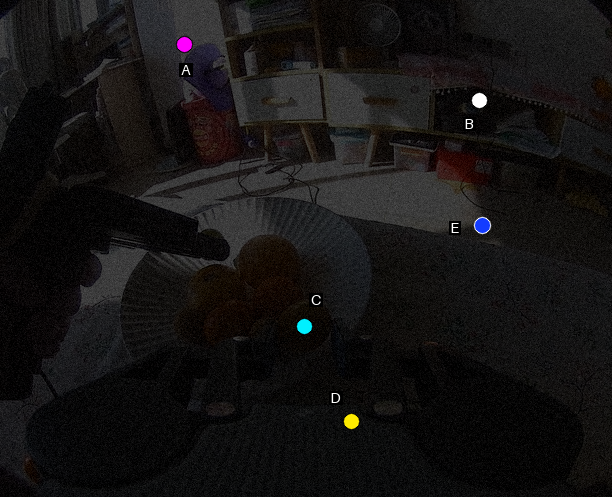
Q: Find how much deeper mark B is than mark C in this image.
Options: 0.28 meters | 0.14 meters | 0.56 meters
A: 0.56 meters
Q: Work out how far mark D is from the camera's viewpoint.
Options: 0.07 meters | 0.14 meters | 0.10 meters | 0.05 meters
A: 0.05 meters
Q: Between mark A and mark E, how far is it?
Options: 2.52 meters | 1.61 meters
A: 1.61 meters
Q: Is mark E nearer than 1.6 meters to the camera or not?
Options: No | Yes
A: Yes
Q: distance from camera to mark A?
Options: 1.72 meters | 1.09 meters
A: 1.09 meters
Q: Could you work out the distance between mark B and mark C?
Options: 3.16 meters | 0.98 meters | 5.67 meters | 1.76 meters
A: 0.98 meters
